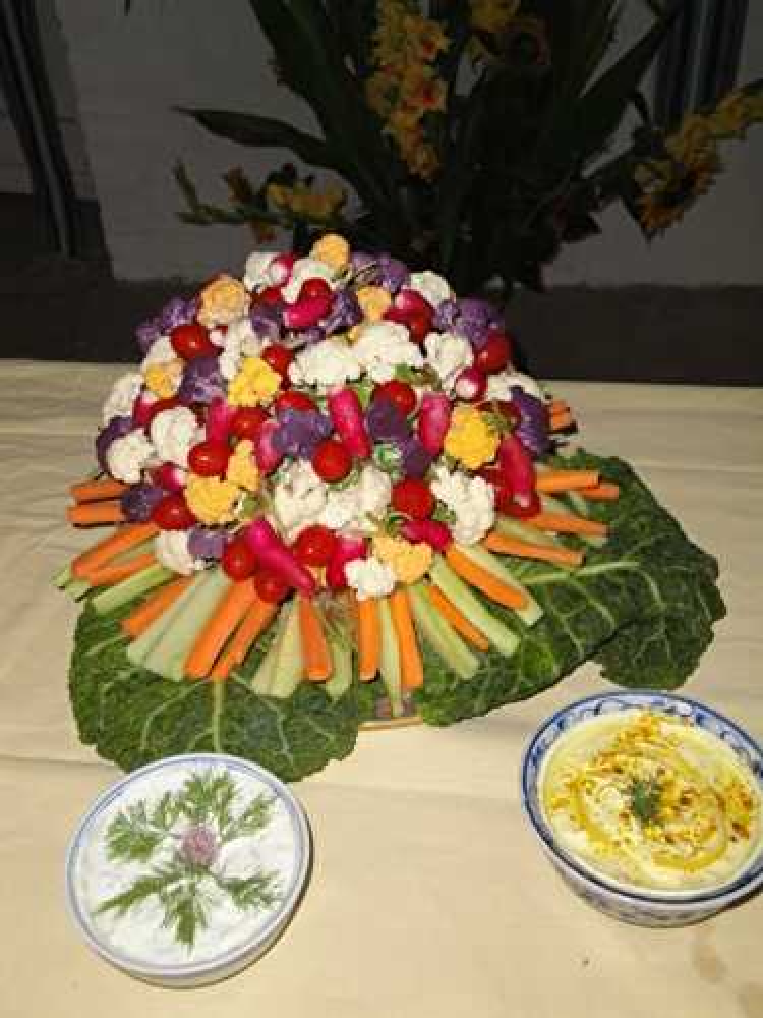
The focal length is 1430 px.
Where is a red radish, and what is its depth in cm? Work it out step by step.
Position in the image: (277, 556)
Edge pixels: (249, 526), (312, 595)
Apparent span = sqrt((312 - 249)^2 + (595 - 526)^2) = 93 px
Physical span ≈ 5.7 cm
Distance from the camera = focal length * physical span / apparent span = 1430 * 5.7 / 93 = 87.6 cm
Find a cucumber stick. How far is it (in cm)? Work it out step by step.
Position in the image: (389, 658)
Edge pixels: (383, 597), (397, 715)
Apparent span = sqrt((397 - 383)^2 + (715 - 597)^2) = 119 px
Physical span ≈ 7.4 cm
Distance from the camera = focal length * physical span / apparent span = 1430 * 7.4 / 119 = 88.9 cm
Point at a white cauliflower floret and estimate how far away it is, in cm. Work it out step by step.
Position in the image: (466, 503)
Edge pixels: (444, 467), (483, 536)
Apparent span = sqrt((483 - 444)^2 + (536 - 467)^2) = 79 px
Physical span ≈ 4.9 cm
Distance from the camera = focal length * physical span / apparent span = 1430 * 4.9 / 79 = 88.7 cm
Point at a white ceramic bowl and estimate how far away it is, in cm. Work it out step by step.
Position in the image: (239, 935)
Edge pixels: (70, 915), (308, 831)
Apparent span = sqrt((308 - 70)^2 + (915 - 831)^2) = 252 px
Physical span ≈ 13.8 cm
Distance from the camera = focal length * physical span / apparent span = 1430 * 13.8 / 252 = 78.3 cm
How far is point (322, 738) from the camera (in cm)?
87.7
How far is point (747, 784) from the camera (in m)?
0.811
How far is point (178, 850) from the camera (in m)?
0.796
